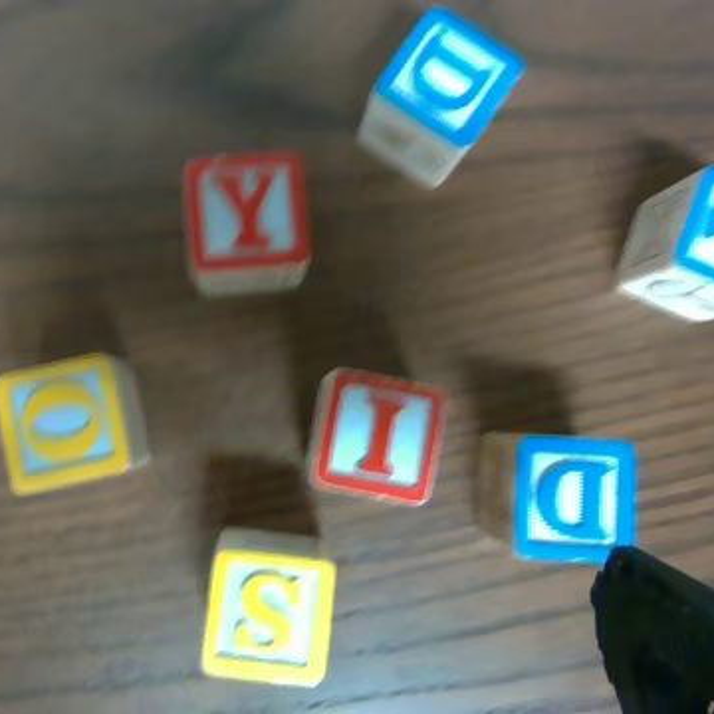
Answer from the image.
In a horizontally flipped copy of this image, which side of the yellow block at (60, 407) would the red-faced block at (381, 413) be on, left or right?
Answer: Left
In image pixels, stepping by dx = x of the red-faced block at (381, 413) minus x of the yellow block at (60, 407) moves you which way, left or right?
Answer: Right
